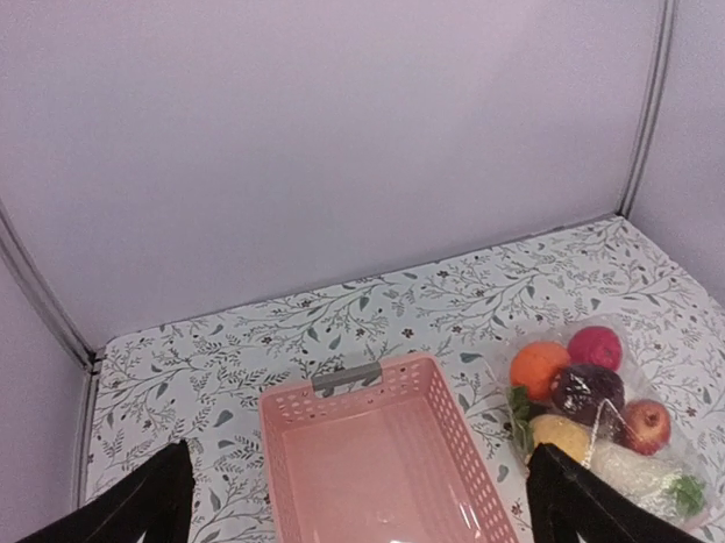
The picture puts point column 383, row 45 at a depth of 46.1cm.
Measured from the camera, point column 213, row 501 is 39.5cm away.
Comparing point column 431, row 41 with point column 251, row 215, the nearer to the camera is point column 431, row 41.
